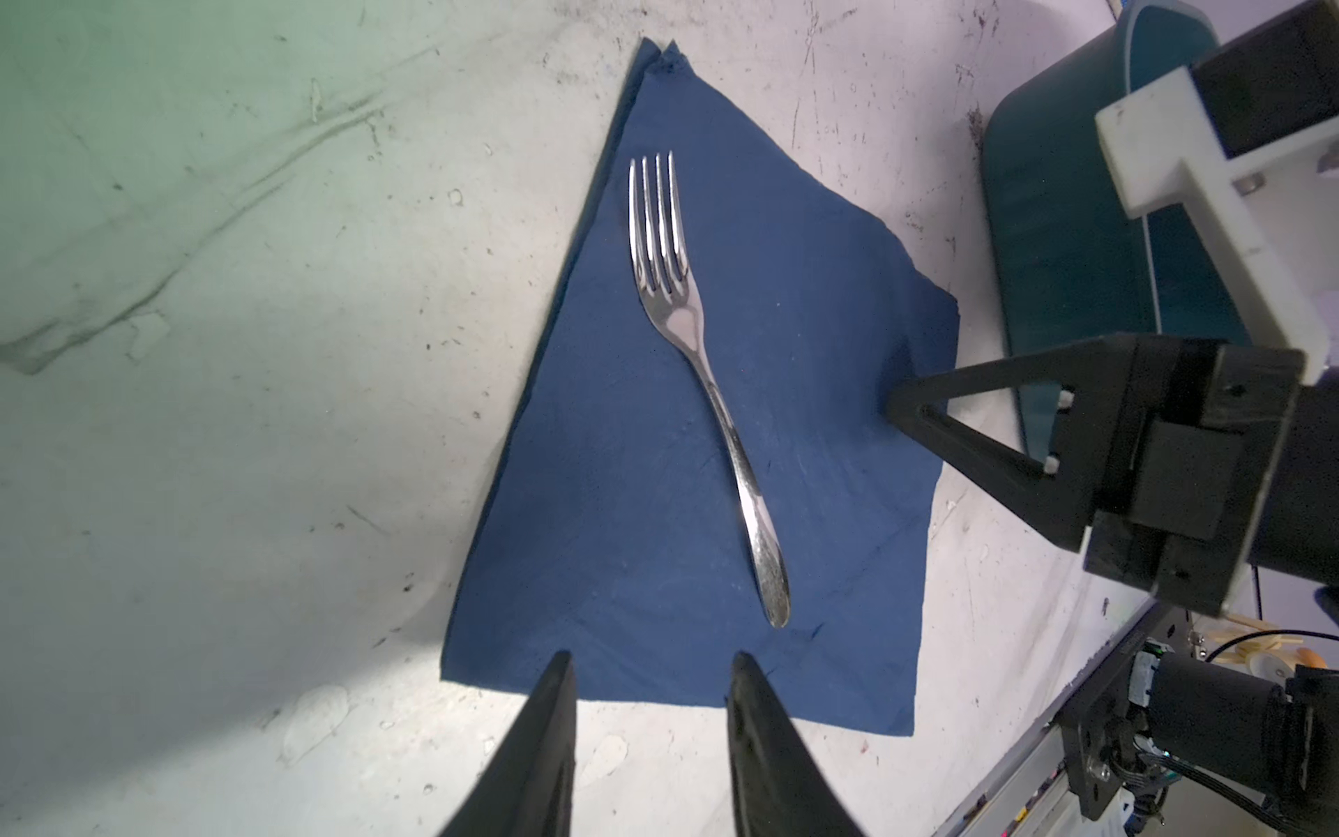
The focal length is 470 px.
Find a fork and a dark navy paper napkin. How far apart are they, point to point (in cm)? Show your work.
Fork: at (667, 289), depth ≈ 16.6 cm
Dark navy paper napkin: at (607, 568), depth ≈ 15.2 cm
Offset in the image plane ≈ 9.0 cm
Depth offset = 16.6 − 15.2 = 1.4 cm
Total distance = √(offset in the image plane² + depth offset²) = √(9.0² + 1.4²) = 9.1 cm
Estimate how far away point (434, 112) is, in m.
0.134
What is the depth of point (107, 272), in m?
0.103
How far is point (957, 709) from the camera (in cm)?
24.4
